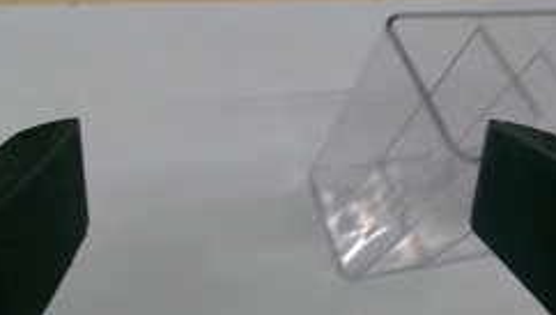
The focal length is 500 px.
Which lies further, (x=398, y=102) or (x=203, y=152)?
(x=203, y=152)

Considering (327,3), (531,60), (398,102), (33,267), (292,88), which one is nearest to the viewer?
(33,267)

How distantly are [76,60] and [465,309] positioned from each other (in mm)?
230

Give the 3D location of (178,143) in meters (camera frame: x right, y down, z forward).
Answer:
(-0.050, -0.007, 0.247)

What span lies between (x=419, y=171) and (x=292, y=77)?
0.135 m

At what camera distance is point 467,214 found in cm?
18.6

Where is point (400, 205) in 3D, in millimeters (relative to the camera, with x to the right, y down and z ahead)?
(44, 17, 185)

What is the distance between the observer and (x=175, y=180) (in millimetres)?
236

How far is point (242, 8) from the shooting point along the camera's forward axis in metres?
0.313

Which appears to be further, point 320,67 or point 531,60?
point 320,67

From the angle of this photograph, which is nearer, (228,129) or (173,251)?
(173,251)

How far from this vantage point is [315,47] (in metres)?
0.306

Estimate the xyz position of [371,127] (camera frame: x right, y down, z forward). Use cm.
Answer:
(3.5, -1.1, 19.2)

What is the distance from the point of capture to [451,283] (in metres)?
0.238

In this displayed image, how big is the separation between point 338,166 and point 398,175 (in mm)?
45

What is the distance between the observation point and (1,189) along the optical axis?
70 millimetres

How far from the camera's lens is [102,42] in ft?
0.896

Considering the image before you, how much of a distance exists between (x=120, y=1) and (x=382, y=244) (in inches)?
9.21

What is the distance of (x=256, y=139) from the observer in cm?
26.0

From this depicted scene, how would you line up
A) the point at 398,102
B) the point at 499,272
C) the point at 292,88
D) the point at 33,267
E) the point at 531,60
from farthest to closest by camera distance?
the point at 292,88 > the point at 499,272 > the point at 531,60 > the point at 398,102 > the point at 33,267

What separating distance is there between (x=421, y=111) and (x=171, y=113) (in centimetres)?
14.1

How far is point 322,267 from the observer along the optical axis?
0.228 m

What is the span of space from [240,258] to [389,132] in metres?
0.089
